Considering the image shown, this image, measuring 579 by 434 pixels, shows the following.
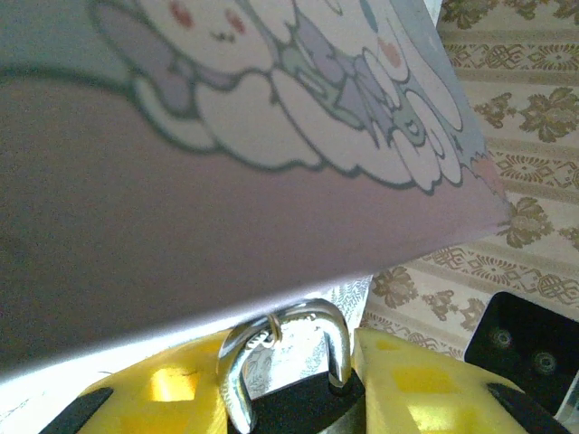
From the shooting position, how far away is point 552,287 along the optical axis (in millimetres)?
442

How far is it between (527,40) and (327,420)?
559 mm

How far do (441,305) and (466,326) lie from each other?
0.139 ft

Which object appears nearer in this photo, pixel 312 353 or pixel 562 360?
pixel 562 360

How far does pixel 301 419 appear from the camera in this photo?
0.08 metres

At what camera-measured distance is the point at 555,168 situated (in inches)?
17.34

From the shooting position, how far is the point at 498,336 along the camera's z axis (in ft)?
0.55

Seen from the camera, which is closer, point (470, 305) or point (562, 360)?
point (562, 360)

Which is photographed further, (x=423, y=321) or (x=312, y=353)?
(x=423, y=321)

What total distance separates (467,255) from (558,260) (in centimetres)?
10.5

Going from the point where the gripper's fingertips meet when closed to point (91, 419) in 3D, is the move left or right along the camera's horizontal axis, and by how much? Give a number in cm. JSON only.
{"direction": "left", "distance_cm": 3.4}

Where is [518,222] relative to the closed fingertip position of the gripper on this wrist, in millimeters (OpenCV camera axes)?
(297, -27, 368)

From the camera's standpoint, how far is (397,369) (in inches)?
2.76

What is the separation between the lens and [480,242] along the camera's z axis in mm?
485

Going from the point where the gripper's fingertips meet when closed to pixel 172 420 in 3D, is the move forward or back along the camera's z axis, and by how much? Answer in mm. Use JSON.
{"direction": "back", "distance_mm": 35}

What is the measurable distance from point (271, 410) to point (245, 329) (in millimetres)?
21

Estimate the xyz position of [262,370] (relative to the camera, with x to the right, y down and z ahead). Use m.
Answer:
(-0.027, 0.136, 0.312)

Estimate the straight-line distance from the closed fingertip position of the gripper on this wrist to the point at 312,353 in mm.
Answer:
327

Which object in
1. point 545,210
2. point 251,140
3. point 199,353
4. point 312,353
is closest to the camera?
point 251,140

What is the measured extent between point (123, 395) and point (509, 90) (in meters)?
0.56

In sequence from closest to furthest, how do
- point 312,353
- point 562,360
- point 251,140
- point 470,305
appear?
point 251,140 < point 562,360 < point 312,353 < point 470,305

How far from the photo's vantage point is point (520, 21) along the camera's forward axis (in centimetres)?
46.2

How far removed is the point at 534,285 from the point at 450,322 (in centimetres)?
11.9

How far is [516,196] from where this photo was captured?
0.46 metres

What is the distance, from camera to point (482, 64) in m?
0.49

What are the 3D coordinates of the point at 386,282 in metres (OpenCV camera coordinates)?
(0.149, 0.103, 0.559)

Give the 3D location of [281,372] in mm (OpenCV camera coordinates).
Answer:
(-11, 153, 345)
